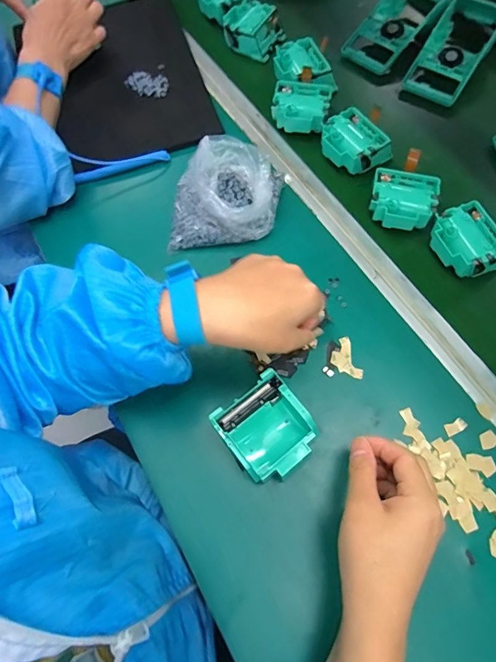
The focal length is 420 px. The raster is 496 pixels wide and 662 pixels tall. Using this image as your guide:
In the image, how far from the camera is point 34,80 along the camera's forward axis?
50.1 centimetres

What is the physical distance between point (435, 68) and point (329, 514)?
62.2 centimetres

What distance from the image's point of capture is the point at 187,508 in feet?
1.385

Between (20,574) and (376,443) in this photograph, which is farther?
(376,443)

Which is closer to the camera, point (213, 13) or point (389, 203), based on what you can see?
point (389, 203)

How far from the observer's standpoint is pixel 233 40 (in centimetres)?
63.5

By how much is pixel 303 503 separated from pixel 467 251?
1.015 feet

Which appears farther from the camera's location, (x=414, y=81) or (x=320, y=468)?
(x=414, y=81)

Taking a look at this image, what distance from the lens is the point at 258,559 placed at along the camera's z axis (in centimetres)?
37.0

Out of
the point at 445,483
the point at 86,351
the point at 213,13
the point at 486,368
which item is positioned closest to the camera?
the point at 86,351

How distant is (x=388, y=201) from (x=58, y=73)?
0.430 meters

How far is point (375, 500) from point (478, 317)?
0.860 feet

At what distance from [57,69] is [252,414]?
49.2 centimetres

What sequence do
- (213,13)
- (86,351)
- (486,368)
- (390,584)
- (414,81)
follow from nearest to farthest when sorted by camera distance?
1. (390,584)
2. (86,351)
3. (486,368)
4. (414,81)
5. (213,13)

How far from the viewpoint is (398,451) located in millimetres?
333

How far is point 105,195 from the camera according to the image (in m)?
0.550

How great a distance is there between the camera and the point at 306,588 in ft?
1.162

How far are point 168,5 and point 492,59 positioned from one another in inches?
20.64

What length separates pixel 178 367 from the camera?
0.354m

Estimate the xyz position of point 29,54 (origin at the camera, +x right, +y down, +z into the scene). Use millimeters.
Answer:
(-264, -335, 514)

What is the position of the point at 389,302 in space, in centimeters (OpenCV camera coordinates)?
(15.6, -3.2, 45.5)

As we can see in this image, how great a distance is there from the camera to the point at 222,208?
18.19 inches

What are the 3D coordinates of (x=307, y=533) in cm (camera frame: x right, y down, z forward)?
(5.3, 17.7, 37.1)
